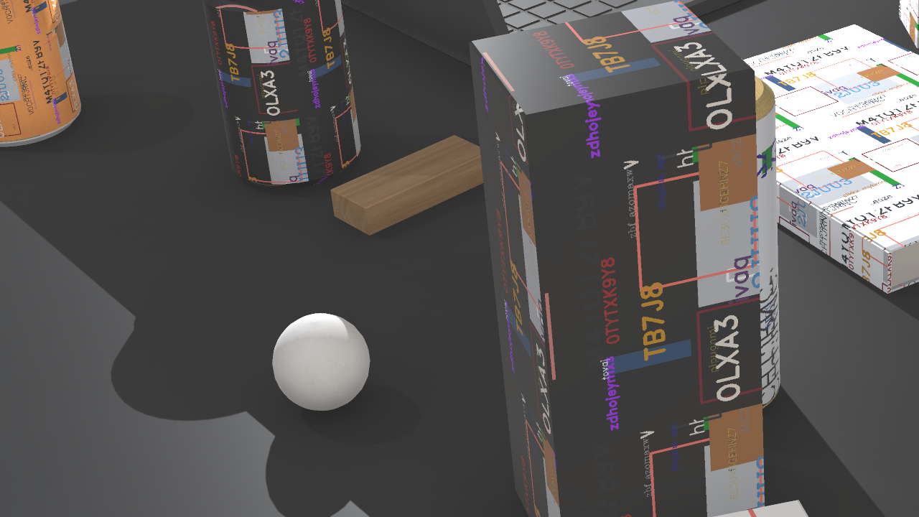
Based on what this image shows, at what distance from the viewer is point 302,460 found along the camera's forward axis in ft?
2.43

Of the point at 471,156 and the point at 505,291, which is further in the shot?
the point at 471,156

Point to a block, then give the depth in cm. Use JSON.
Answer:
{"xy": [408, 185], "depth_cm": 90.4}

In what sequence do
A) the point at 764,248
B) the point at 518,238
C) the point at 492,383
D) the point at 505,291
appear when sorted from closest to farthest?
the point at 518,238
the point at 505,291
the point at 764,248
the point at 492,383

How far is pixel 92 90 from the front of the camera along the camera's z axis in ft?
3.55

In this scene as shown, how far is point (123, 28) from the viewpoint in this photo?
1.16 m

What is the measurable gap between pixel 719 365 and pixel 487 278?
238 mm

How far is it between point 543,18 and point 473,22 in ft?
0.24

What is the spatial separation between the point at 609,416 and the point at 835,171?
0.28 m

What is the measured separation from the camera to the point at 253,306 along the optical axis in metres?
0.85

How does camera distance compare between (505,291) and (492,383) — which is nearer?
(505,291)

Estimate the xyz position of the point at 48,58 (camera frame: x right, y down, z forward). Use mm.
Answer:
(-222, -108, 1011)

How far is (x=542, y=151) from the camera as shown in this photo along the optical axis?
1.873ft

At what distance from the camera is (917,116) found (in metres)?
0.90

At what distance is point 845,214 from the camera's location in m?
0.83

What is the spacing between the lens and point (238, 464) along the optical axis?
74.3cm

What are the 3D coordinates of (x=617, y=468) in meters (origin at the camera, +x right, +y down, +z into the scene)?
(0.054, 0.071, 0.635)

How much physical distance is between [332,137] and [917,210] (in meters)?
0.29
